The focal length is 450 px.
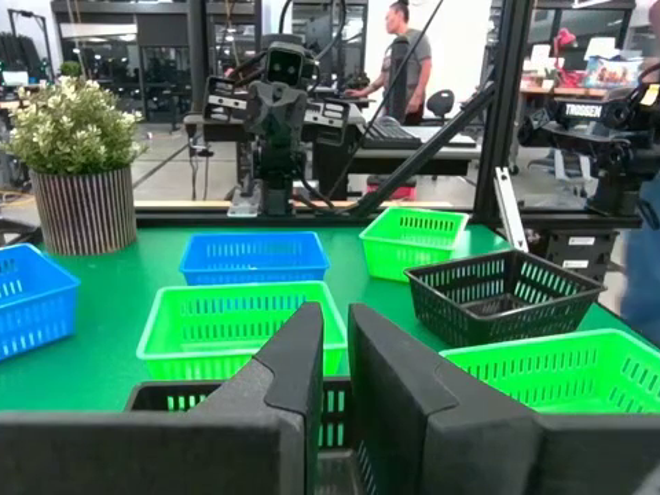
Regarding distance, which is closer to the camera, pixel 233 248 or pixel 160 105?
pixel 233 248

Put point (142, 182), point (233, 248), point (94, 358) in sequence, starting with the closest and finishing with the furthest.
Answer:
point (94, 358), point (233, 248), point (142, 182)

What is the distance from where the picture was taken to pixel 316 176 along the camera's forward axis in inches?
42.44

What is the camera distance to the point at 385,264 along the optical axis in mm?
555

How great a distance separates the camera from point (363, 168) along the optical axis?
1145 millimetres

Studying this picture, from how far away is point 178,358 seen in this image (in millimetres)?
296

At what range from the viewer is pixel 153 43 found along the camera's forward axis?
4.46 meters

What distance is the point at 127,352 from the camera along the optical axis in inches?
15.38

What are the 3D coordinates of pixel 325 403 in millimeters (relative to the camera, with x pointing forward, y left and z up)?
(287, 4, -101)

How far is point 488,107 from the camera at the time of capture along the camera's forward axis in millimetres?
748

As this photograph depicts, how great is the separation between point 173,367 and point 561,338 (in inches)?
11.09

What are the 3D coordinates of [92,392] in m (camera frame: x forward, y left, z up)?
(0.338, 0.189, -0.116)

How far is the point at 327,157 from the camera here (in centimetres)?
110.3

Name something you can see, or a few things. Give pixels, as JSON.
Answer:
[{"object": "person", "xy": [420, 57]}]

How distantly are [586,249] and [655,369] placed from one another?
0.56 m

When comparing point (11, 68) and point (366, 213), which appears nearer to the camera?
point (366, 213)

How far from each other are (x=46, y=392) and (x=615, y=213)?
2.953ft

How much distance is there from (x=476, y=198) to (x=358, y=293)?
378 mm
